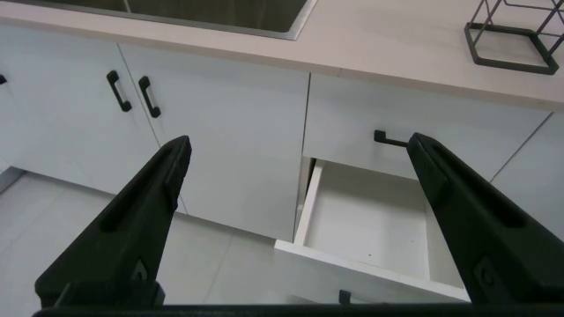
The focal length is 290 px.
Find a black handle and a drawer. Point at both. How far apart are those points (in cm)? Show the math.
Black handle: pixel (112, 76), depth ≈ 61.1 cm
Drawer: pixel (482, 129), depth ≈ 48.8 cm
Difference in the image plane ≈ 71.4 cm
Depth difference = 61.1 - 48.8 = 12.3 cm
Total distance = √(difference in the image plane² + depth difference²) = √(71.4² + 12.3²) = 72.5 cm
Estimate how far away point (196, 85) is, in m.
0.581
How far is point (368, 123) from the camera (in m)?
0.540
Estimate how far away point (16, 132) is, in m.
0.915
